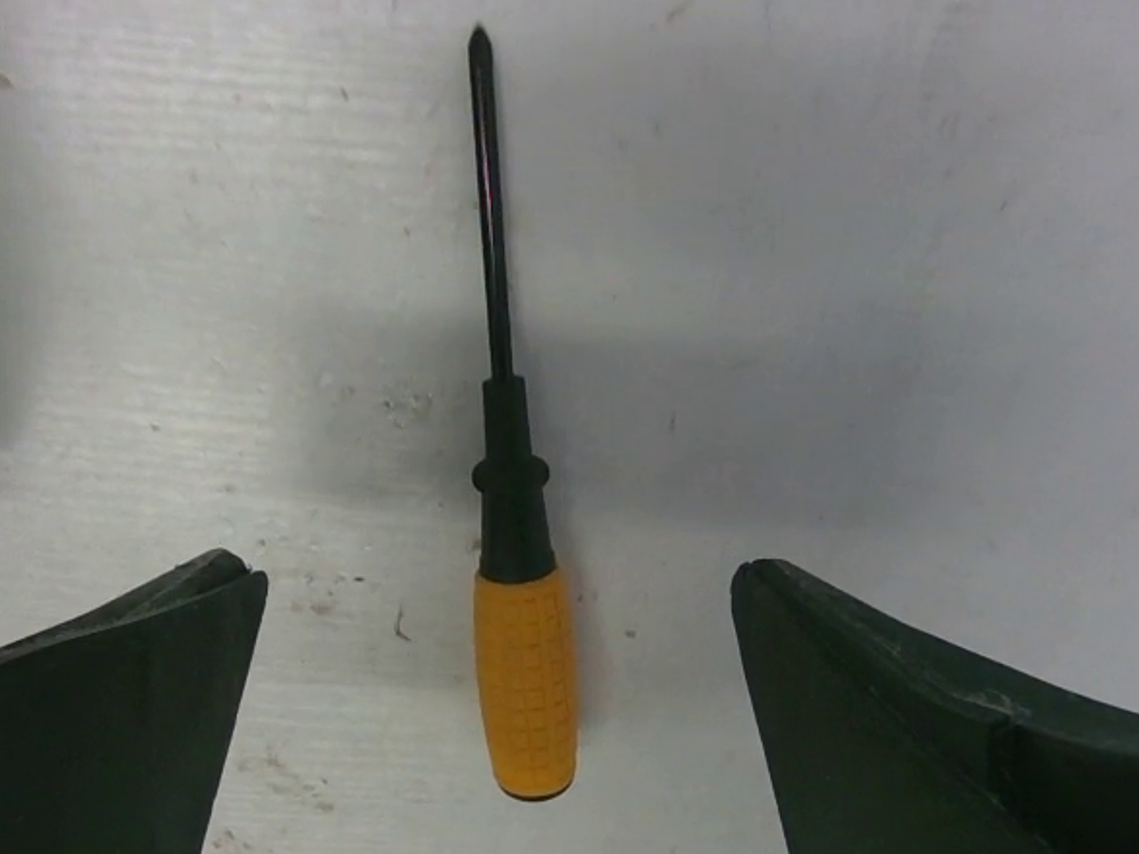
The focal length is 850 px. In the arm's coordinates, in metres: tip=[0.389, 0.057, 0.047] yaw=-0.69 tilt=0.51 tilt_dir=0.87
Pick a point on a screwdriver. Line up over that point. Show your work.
Screwdriver: at (524, 620)
Spot straight below the gripper: (494, 499)
Error right in the image ≈ 0.007 m
Error up in the image ≈ -0.024 m
Image right, in the arm's axes = (cos(yaw), sin(yaw)) = (cos(-0.69), sin(-0.69)) = (0.771, -0.637)
Image up, in the arm's axes = (-sin(yaw), cos(yaw)) = (0.637, 0.771)
Move = error right * image right + error up * image up = 0.007 * (0.771, -0.637) + (-0.024) * (0.637, 0.771) = (-0.010, -0.023) m
Goal = tip + move = (0.389, 0.057) + (-0.010, -0.023) = (0.379, 0.034) m
Distance to move = sqrt((-0.010)^2 + (-0.023)^2) = 0.025 m
Lined up already (within 0.02 m)? 0.025 >= 0.02, so no
